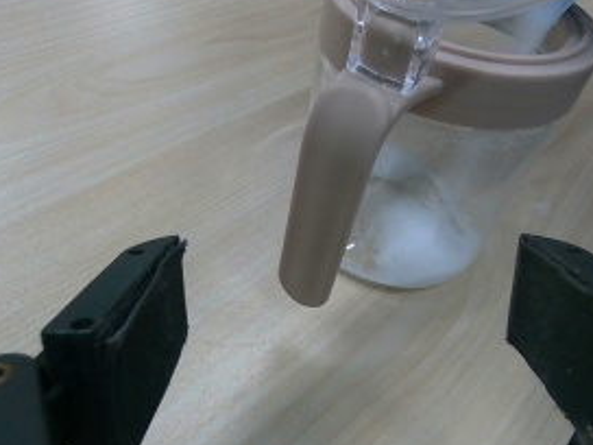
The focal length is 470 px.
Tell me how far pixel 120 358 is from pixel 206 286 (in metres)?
0.103

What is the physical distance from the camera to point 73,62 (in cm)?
25.9

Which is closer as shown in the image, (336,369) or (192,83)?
(336,369)

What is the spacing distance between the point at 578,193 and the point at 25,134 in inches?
10.41

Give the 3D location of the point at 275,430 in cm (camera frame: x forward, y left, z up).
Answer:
(14.0, 0.6, -6.2)

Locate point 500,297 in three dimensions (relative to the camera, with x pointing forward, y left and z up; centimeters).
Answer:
(18.1, -8.0, -2.9)

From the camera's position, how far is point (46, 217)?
186 millimetres

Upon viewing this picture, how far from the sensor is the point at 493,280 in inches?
7.37

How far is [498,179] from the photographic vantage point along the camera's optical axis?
0.142 metres

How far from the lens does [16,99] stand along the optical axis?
0.233 m

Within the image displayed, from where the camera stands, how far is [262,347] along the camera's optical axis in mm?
158

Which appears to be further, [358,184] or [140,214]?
[140,214]

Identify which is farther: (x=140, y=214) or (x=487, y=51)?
(x=140, y=214)

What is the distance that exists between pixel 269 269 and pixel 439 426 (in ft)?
0.261

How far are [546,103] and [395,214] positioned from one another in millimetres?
54

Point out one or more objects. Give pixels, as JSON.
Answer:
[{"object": "clear jar", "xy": [428, 153]}]

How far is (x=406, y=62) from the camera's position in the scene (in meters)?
0.104

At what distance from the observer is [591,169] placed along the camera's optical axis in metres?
0.245
